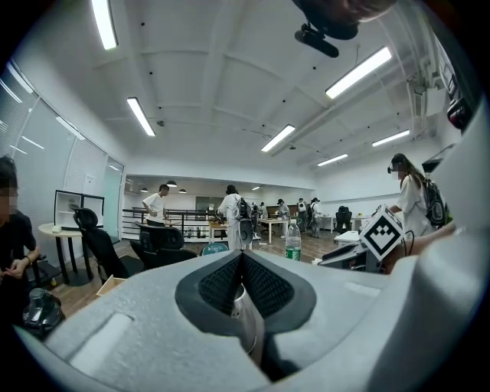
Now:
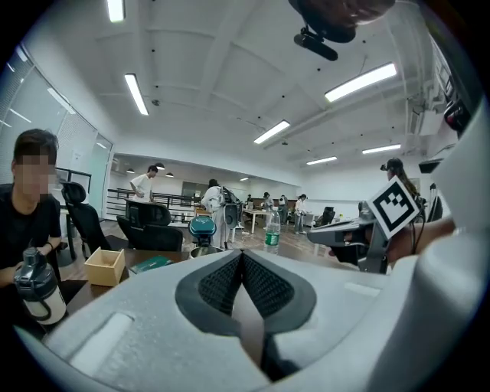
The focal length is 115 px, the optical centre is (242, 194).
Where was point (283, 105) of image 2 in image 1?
[285, 109]
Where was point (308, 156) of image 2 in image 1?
[317, 157]
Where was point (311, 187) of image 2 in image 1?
[326, 188]
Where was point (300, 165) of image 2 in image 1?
[311, 168]
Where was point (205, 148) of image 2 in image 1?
[214, 162]
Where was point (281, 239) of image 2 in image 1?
[301, 250]
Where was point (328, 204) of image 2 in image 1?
[343, 204]
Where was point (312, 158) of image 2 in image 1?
[323, 159]
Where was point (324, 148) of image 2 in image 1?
[332, 146]
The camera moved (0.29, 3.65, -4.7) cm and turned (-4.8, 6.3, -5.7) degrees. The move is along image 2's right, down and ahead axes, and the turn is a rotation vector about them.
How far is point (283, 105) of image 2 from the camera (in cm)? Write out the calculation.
Match in image 1: (285, 109)
Lens distortion: too large to triangulate
Depth ≈ 251.3 cm
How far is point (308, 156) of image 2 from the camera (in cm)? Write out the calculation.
Match in image 1: (317, 157)
Lens distortion: too large to triangulate
Depth ≈ 452.0 cm
